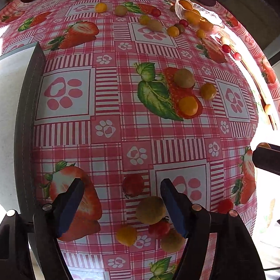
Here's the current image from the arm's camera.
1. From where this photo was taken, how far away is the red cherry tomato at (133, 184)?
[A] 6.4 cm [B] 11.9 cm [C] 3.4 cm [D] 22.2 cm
B
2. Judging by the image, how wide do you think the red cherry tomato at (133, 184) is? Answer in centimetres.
2.1 cm.
